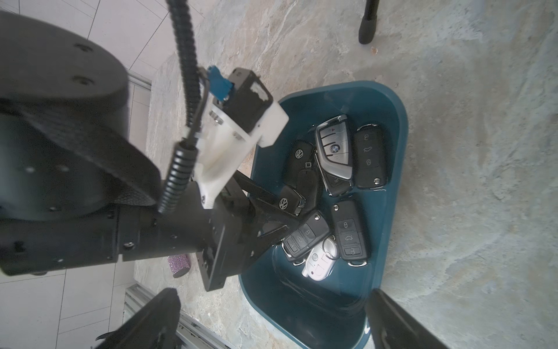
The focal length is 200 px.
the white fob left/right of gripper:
right
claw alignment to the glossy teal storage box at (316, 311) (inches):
right: 2, then down: 6
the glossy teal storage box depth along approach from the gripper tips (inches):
3
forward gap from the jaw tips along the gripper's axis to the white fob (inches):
5
